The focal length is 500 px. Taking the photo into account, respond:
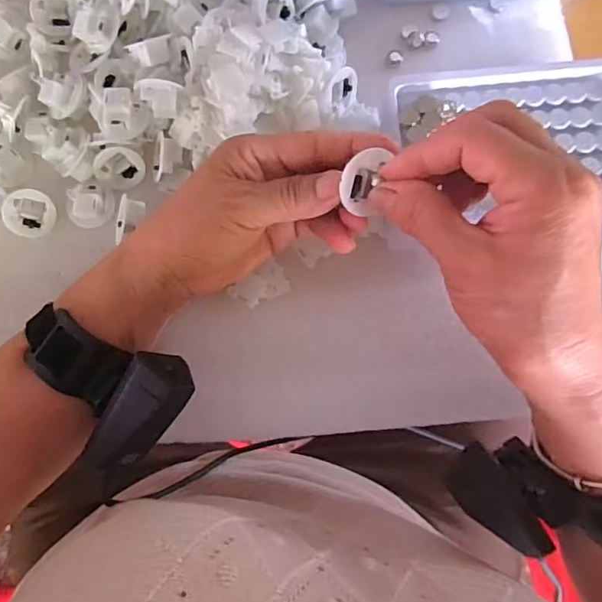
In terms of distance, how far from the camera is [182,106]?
11.86 inches

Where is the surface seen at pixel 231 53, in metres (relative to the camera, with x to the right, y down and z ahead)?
(-0.043, -0.149, 0.294)

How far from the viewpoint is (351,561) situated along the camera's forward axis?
9.83 inches

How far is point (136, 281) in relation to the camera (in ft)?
0.85

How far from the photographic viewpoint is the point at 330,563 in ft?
0.80

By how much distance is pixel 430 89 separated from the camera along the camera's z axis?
12.15 inches

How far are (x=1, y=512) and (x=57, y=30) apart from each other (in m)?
0.32

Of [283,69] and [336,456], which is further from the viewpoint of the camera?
[336,456]

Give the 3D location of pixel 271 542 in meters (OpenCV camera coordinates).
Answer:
(-0.016, 0.112, 0.236)

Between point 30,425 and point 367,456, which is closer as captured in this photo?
point 30,425

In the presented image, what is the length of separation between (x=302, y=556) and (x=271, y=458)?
0.18 meters

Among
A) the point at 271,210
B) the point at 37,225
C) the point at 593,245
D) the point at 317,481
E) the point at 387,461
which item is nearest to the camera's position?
the point at 593,245

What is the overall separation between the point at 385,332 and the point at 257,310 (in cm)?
8.1

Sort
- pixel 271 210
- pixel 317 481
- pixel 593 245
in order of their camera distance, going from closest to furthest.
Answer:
1. pixel 593 245
2. pixel 271 210
3. pixel 317 481

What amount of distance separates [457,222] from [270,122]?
0.15 m

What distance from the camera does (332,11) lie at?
0.33 metres

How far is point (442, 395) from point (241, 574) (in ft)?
0.57

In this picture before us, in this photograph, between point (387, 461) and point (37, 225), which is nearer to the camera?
point (37, 225)

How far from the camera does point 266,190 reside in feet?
0.83

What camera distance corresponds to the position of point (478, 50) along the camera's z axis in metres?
0.35

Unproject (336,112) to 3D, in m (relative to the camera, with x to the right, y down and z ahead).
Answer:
(0.021, -0.124, 0.333)

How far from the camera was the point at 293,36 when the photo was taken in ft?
1.00

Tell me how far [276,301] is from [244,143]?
0.10 meters
